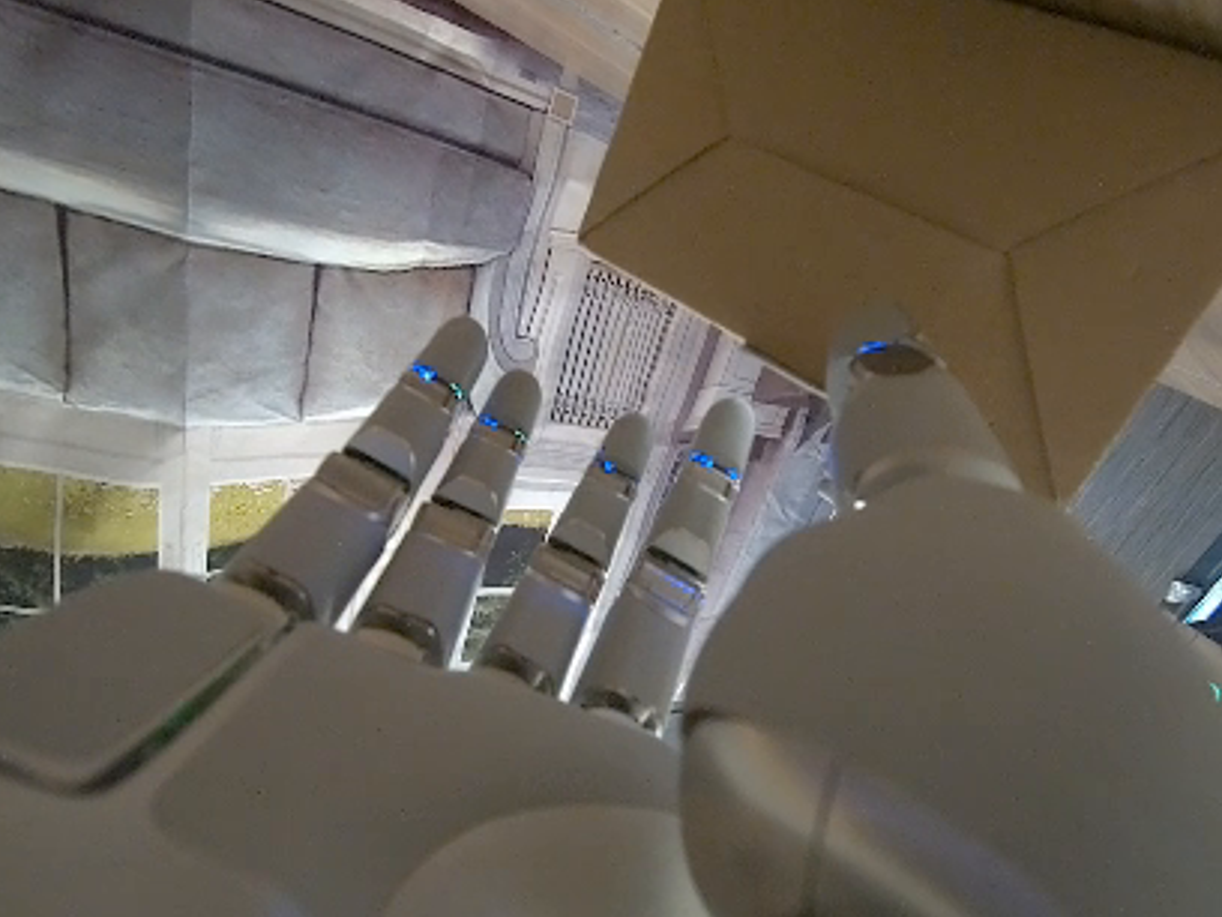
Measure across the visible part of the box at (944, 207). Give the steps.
Physical size ≈ 14.2 cm
Edge pixels: (631, 97), (1207, 301)
Size in pixels = √((1207 − 631)² + (301 − 97)²) = 611 px
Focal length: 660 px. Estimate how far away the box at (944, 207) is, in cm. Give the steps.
Depth = focal length × physical size / size in pixels = 660 × 14.2 / 611 = 15.3 cm
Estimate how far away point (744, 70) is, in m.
0.17
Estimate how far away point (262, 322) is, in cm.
59.2
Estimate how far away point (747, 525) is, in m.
1.17
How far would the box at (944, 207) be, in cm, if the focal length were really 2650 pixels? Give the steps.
Depth = focal length × physical size / size in pixels = 2650 × 14.2 / 611 = 61.6 cm
